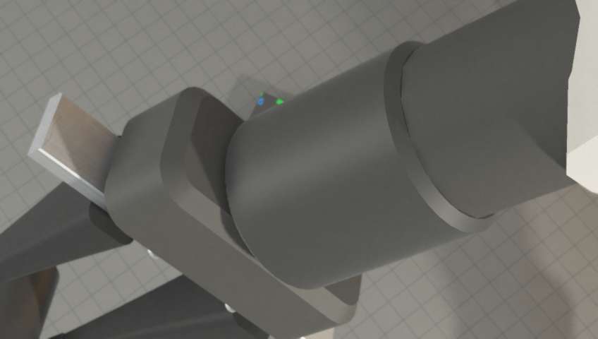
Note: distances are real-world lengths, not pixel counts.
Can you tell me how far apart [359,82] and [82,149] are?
0.088 metres

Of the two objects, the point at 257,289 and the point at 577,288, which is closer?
the point at 257,289

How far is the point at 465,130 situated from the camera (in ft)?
0.847

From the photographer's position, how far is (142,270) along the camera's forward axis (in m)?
0.785

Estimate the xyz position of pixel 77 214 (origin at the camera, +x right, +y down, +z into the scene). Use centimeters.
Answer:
(-6.7, 1.3, 32.1)

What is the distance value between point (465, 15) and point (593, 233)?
19.9cm

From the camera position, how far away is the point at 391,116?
0.878 feet

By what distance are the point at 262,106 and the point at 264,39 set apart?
7.2 cm

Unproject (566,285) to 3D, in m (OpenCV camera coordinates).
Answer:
(0.196, 0.085, 0.779)

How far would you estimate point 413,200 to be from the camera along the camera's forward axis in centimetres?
26.9

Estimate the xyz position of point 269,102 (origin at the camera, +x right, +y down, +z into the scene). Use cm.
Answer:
(-2.2, -5.0, 79.6)

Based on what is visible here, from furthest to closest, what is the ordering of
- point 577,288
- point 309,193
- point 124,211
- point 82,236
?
point 577,288 > point 82,236 > point 124,211 > point 309,193

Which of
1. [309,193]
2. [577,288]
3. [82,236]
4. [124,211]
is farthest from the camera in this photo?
[577,288]

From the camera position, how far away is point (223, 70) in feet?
2.735

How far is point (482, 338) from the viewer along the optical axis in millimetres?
767

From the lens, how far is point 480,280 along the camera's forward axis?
0.780 meters

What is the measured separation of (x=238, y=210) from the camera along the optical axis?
298 mm

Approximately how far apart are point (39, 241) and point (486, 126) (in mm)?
156

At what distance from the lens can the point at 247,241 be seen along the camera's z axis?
0.299m

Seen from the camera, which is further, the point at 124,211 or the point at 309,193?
the point at 124,211

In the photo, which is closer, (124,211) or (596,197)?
(124,211)

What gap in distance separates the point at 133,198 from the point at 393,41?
1.851 ft

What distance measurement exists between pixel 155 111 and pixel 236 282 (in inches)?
2.23
